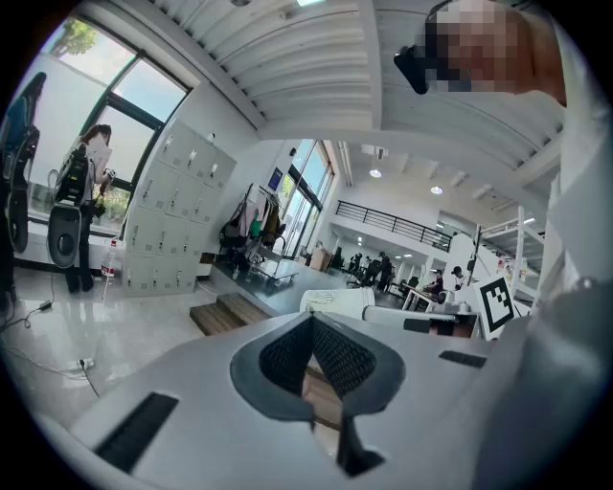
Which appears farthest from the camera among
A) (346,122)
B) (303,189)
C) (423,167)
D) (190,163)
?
(423,167)

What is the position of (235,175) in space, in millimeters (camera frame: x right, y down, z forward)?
(-1232, -1152, 2156)

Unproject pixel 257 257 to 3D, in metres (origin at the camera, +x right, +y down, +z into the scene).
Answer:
(-1.002, 0.282, 2.739)

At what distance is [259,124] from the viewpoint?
6.682 ft

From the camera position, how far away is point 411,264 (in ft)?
22.714

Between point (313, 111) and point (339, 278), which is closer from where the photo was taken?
point (313, 111)

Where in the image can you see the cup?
[335,300]

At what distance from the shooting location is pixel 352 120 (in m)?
1.465

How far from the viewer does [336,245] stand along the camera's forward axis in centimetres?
783.8

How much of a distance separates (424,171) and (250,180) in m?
7.932

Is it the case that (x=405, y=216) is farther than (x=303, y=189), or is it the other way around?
(x=405, y=216)

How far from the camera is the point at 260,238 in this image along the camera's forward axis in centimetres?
257.6

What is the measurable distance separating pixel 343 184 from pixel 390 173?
8.570ft

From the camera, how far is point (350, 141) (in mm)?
1661

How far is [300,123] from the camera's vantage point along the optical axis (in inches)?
70.35

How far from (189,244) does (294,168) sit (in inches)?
135.56

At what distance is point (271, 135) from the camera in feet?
6.930

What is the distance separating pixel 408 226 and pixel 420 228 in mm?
640
